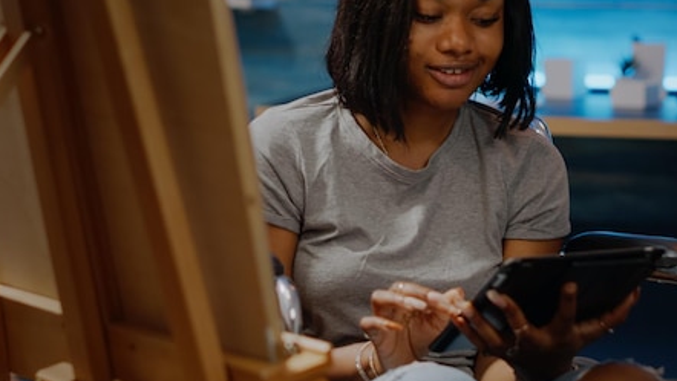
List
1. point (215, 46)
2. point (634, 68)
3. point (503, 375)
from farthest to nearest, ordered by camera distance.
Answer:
point (634, 68)
point (503, 375)
point (215, 46)

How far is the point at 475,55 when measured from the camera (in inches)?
77.5

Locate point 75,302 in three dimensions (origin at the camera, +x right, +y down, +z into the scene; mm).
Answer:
(-302, 128, 1498)

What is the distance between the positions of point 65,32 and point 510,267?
1.98 ft

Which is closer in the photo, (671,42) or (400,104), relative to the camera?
(400,104)

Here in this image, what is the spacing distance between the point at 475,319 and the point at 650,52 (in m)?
2.25

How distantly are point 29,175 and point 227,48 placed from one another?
456 millimetres

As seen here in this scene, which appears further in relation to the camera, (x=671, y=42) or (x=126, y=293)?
(x=671, y=42)

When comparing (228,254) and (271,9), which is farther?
(271,9)

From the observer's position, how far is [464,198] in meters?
2.07

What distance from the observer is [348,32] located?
6.67 ft

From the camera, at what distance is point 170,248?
1.30m

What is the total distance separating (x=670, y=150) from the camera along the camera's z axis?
3988 mm

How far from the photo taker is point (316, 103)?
2.12 meters

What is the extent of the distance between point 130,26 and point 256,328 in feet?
1.08

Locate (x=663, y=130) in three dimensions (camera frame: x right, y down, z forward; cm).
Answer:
(88, -16, 350)

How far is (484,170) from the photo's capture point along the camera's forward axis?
2.09 metres

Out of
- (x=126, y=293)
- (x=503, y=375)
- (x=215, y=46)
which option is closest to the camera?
(x=215, y=46)

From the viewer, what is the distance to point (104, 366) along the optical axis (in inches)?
60.1

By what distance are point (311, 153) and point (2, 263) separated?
1.81 ft

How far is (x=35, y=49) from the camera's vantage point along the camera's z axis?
1403 millimetres

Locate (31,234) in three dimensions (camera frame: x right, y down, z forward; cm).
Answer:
(-38, 5, 161)

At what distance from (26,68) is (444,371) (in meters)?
0.66
